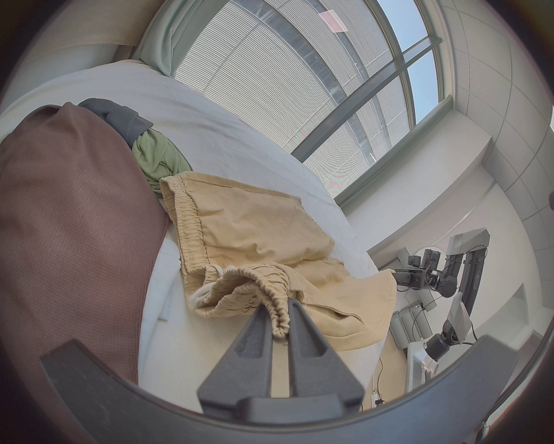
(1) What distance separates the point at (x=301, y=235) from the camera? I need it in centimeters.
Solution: About 38.0 cm.
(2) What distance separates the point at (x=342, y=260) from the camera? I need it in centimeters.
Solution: About 52.8 cm.
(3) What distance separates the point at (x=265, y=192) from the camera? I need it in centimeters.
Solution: About 40.4 cm.
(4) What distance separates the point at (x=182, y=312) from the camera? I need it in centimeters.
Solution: About 12.8 cm.
